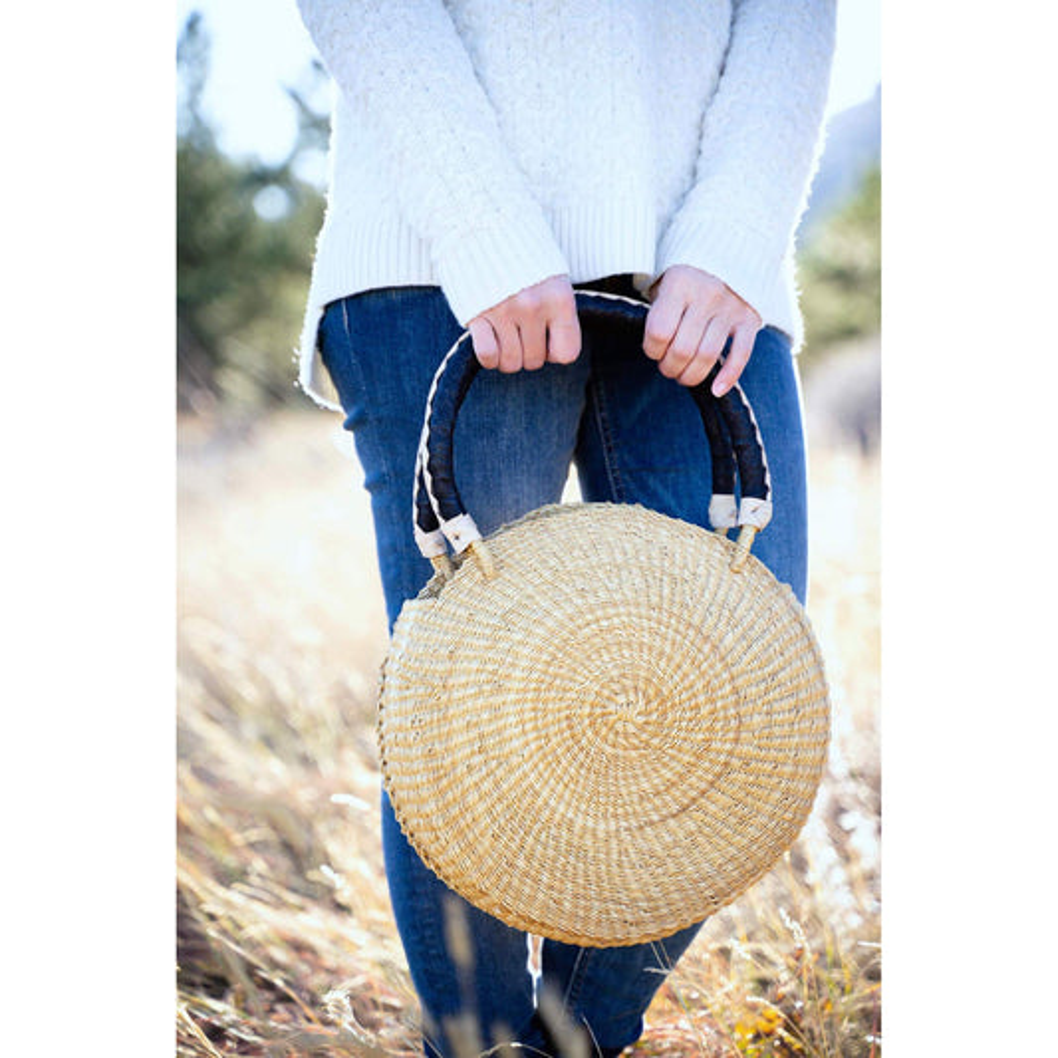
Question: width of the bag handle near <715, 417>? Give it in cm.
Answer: 26.0 centimetres

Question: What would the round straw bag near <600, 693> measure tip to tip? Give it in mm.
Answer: 468 millimetres

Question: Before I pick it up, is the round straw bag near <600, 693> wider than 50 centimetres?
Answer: no

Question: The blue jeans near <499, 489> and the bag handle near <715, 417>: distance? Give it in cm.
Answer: 17.8 centimetres

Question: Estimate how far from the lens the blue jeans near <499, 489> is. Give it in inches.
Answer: 51.3 inches

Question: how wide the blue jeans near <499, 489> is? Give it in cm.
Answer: 33.6 centimetres

